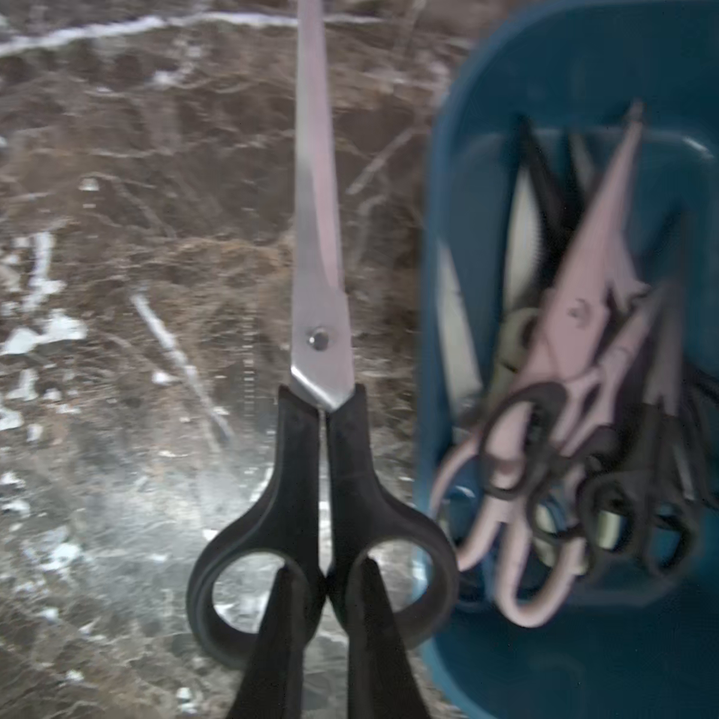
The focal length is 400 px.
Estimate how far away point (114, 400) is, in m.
0.22
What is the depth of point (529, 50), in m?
0.14
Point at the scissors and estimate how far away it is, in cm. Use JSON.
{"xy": [562, 375], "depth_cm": 16.9}
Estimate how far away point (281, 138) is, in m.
0.20
